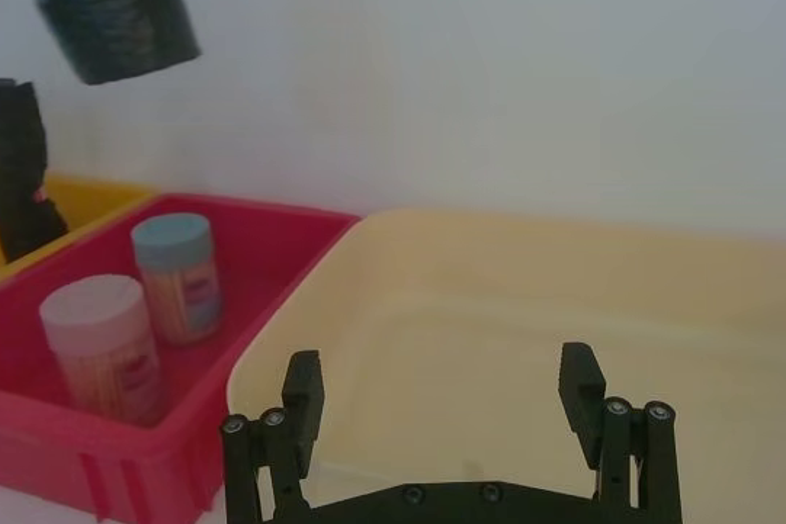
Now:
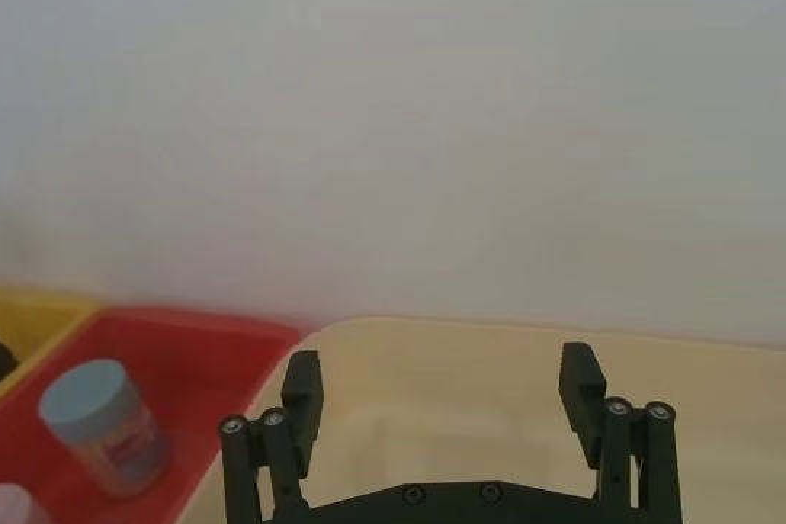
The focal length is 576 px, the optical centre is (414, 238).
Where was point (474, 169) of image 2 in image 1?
[539, 75]
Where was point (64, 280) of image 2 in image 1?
[122, 173]
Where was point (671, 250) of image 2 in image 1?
[687, 156]
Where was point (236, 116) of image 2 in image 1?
[343, 15]
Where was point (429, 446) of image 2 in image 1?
[463, 327]
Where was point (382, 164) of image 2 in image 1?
[462, 67]
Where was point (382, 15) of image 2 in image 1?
out of view
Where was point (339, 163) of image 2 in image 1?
[425, 63]
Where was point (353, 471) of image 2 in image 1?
[397, 339]
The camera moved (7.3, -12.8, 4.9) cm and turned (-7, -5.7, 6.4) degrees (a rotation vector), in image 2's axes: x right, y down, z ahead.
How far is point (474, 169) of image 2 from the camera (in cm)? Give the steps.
Same point in image 1: (539, 75)
Lens distortion: small
Without the rotation = (539, 75) rotated by (7, 5.7, -6.4) degrees = (583, -27)
Disparity in y = -27 - 169 = -196 px
Pixels from centre = -27 - 238 = -265 px
Depth = (focal length · move down - pixels from centre · move ahead) / disparity = (576 · (-12.8) - (-265) · 4.9) / (-196) = (-7372.8 - (-1298.5)) / (-196) = -6074.3 / (-196) = 31.0 cm
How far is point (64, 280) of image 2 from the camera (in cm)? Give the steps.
Same point in image 1: (122, 173)
Lens distortion: small
Without the rotation = (122, 173) rotated by (7, 5.7, -6.4) degrees = (177, 134)
Disparity in y = 134 - 280 = -146 px
Pixels from centre = 134 - 238 = -104 px
Depth = (focal length · move down - pixels from centre · move ahead) / disparity = (576 · (-12.8) - (-104) · 4.9) / (-146) = (-7372.8 - (-509.6)) / (-146) = -6863.2 / (-146) = 47.0 cm
